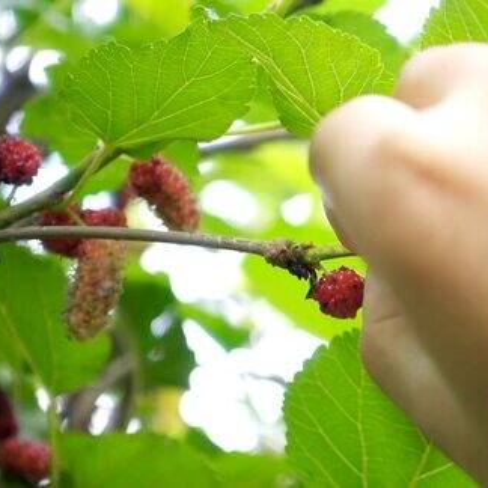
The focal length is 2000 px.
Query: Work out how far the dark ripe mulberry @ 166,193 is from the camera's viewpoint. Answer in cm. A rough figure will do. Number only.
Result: 51
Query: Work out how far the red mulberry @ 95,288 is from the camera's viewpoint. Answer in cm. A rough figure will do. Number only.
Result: 49
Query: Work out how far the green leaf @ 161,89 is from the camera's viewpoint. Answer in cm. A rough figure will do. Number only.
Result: 46
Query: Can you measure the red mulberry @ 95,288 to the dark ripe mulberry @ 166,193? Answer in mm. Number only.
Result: 36
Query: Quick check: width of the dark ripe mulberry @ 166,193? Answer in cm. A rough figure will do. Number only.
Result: 1
